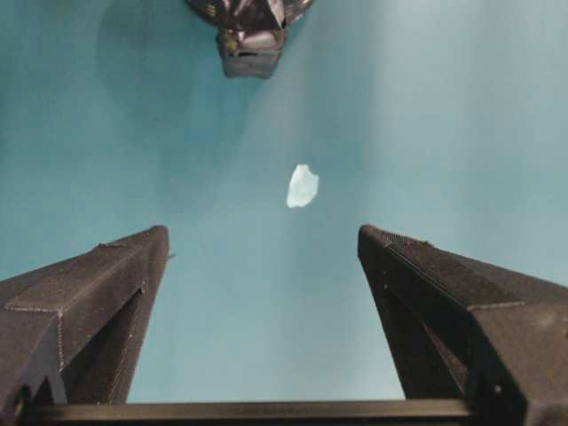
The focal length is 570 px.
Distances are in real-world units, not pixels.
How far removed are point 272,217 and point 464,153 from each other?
0.089 metres

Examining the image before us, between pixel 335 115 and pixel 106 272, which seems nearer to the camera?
pixel 106 272

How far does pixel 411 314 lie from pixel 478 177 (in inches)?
5.08

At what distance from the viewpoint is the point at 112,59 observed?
9.45 inches

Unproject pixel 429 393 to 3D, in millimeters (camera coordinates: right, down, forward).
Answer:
(34, 41, 124)

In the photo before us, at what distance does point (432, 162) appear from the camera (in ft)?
0.811

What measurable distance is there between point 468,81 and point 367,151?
0.055 m

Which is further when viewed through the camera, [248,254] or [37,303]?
[248,254]

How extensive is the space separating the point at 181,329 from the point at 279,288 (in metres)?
0.045

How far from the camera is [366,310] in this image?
243mm

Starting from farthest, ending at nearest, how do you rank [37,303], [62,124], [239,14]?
1. [62,124]
2. [239,14]
3. [37,303]

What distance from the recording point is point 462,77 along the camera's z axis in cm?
24.9

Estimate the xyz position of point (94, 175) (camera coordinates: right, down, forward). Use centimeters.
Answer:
(-7.6, -1.5, 23.9)

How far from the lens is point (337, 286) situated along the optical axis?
9.56 inches

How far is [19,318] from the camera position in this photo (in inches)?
3.59

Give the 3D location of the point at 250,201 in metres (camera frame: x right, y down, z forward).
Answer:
(-0.010, -0.003, 0.242)

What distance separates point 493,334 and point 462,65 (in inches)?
7.28

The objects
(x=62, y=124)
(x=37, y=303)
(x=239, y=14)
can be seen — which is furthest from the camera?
(x=62, y=124)

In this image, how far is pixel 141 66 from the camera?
24.1cm

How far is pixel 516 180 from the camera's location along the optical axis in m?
0.249

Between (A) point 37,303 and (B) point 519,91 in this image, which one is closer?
(A) point 37,303

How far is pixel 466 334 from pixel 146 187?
16.8 centimetres

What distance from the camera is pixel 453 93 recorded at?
249 mm
